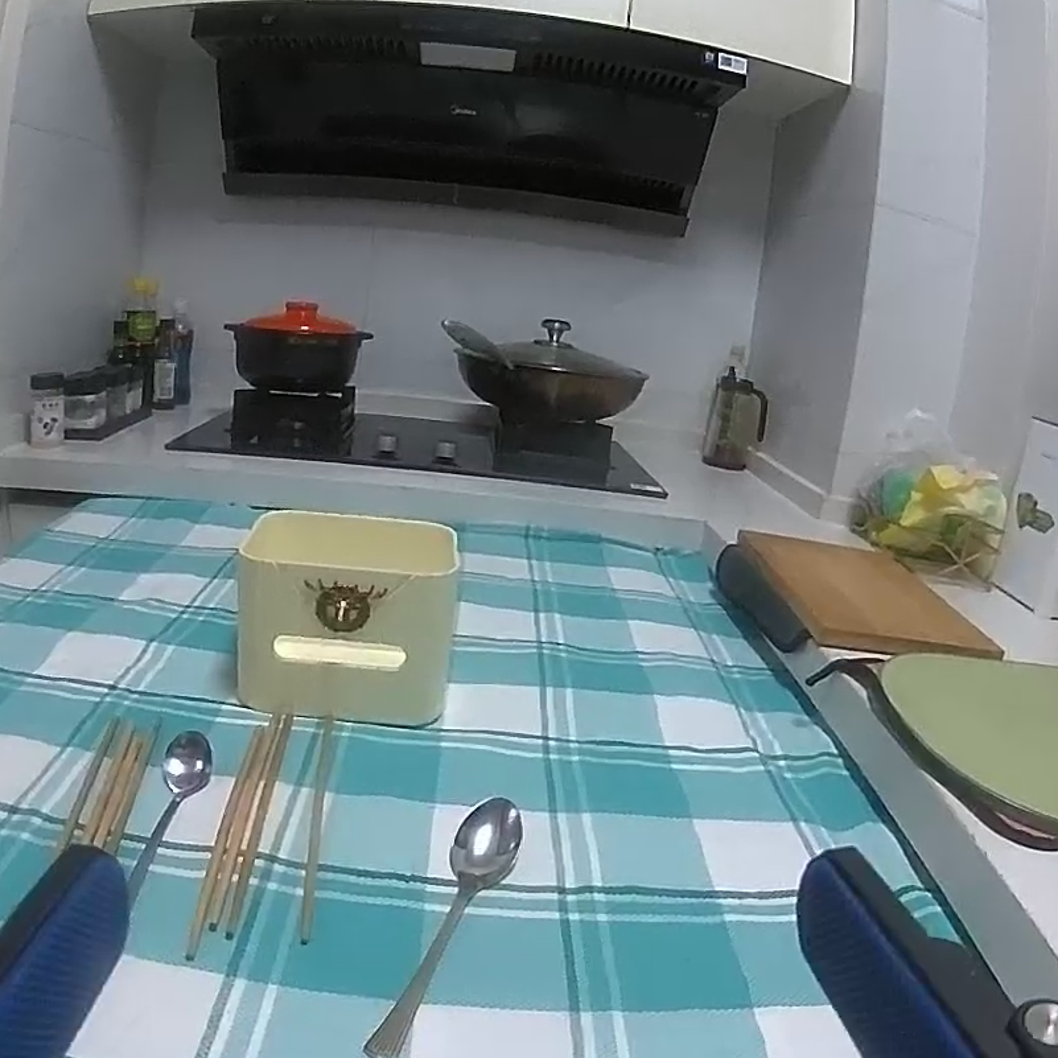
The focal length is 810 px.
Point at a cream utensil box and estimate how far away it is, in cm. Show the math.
Pixel: (344, 604)
Edge pixels: (238, 607), (453, 626)
Span in the image = √((453 - 238)² + (626 - 607)²) = 216 px
Actual span ≈ 15.6 cm
Distance = focal length · actual span / span in the image = 810 · 15.6 / 216 = 58.5 cm
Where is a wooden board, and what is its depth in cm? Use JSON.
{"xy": [851, 597], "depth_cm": 75.8}
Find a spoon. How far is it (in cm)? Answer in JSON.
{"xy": [484, 848], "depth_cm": 45.9}
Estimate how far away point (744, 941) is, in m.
0.416
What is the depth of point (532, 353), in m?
1.219
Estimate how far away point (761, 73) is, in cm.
105.7
